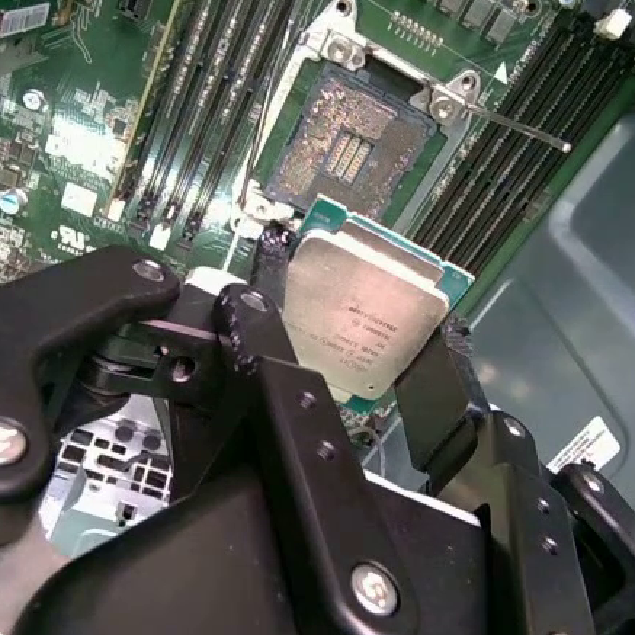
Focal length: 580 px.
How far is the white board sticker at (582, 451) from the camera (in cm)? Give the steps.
Actual size ≈ 1.3 cm
Endpoints: (572, 441), (599, 468)
Size in pixels = sqrt((599 - 572)^2 + (468 - 441)^2) = 38 px
Depth = focal length * actual size / size in pixels = 580 * 1.3 / 38 = 19.8 cm
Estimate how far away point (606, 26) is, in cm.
19.6
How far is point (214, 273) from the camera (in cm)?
12.5
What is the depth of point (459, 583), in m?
0.08
